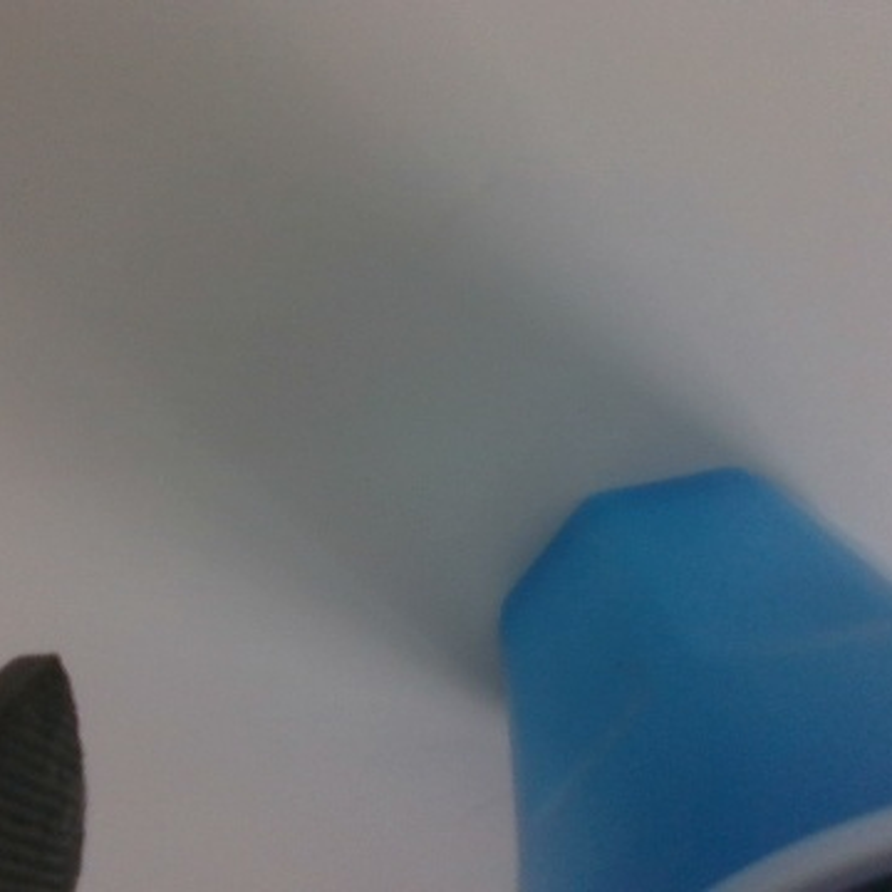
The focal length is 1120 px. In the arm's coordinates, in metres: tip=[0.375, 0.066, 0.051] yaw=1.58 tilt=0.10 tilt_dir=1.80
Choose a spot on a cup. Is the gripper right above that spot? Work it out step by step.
Cup: pixel (789, 707)
Spot straight below the gripper: (400, 617)
Offset right in the image ≈ 0.034 m
Offset up in the image ≈ 0.007 m, ignoring height (the point only appears below the landing spot because of the viewpoint)
Image right, in the arm's axes = (cos(yaw), sin(yaw)) = (cos(1.58), sin(1.58)) = (-0.009, 1.000)
Image up, in the arm's axes = (-sin(yaw), cos(yaw)) = (-1.000, -0.009)
Move = offset right × image right + offset up × image up = 0.034 × (-0.009, 1.000) + 0.007 × (-1.000, -0.009) = (-0.007, 0.034) m
Target = tip + move = (0.375, 0.066) + (-0.007, 0.034) = (0.368, 0.100) m
Length of the move = √((-0.007)² + 0.034²) = 0.035 m
Lined up (within 0.02 m)? 0.035 ≥ 0.02, so no
